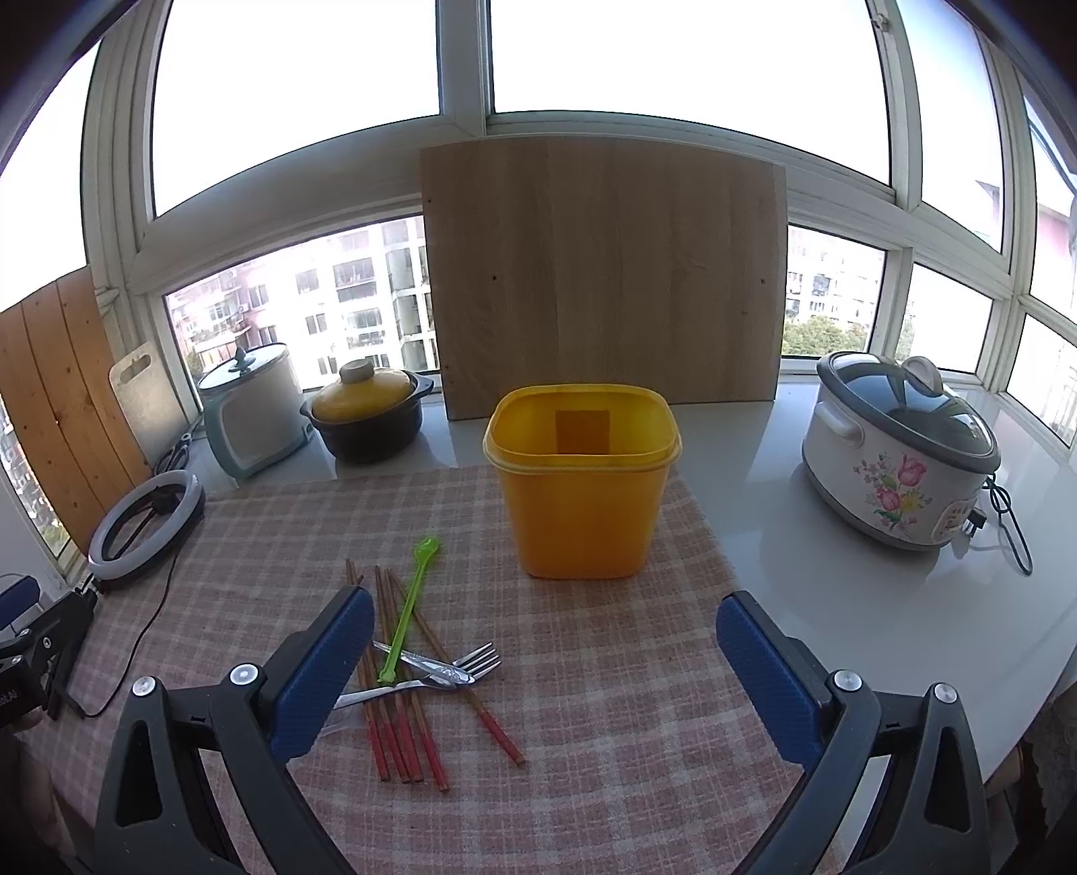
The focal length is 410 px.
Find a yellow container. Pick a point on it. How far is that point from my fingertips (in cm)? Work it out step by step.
Where the fingertips would meet: pixel (545, 581), depth ≈ 12.9 cm
Yellow container: pixel (581, 457), depth ≈ 27.4 cm
Forward = object depth − fingertip depth = 27.4 − 12.9 = 14.5 cm
Right of the fingertips ≈ 2.5 cm
Down from the fingertips ≈ -4.3 cm
Total distance = √(forward² + right² + down²) = √(14.5² + 2.5² + (-4.3)²) = 15.3 cm
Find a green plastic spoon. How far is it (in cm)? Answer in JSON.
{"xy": [428, 548], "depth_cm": 39.5}
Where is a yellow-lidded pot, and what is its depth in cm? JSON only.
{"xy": [364, 390], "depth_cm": 50.0}
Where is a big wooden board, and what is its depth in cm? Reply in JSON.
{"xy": [585, 259], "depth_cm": 51.3}
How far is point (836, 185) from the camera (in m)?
0.466
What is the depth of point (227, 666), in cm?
27.2
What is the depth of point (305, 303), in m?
0.602
